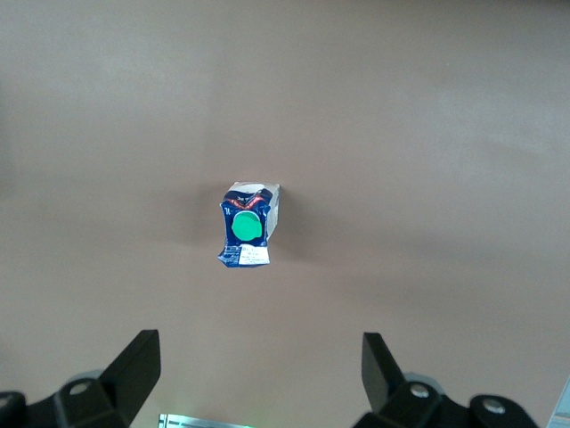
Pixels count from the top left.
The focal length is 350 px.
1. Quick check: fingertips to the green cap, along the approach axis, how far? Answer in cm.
About 23.2 cm, forward only.
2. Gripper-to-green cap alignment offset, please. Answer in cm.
Needs 3.4 cm to the left and 2.0 cm up to point at the green cap.
